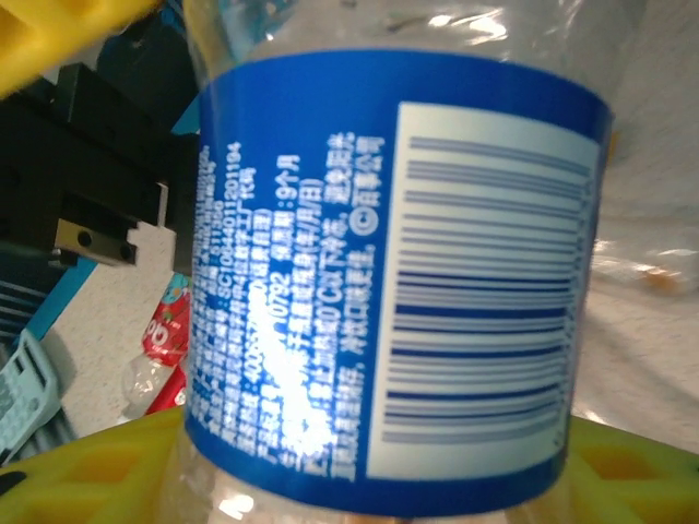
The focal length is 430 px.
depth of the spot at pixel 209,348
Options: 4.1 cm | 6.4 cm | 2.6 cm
6.4 cm

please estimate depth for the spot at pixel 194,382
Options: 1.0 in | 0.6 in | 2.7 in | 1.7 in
2.7 in

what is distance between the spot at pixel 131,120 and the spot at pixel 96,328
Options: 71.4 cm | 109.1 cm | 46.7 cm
46.7 cm

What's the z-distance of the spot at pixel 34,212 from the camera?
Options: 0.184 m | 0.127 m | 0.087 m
0.127 m

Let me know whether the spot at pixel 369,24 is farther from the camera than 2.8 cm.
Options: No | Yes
Yes

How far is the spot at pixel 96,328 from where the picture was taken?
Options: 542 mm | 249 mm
542 mm

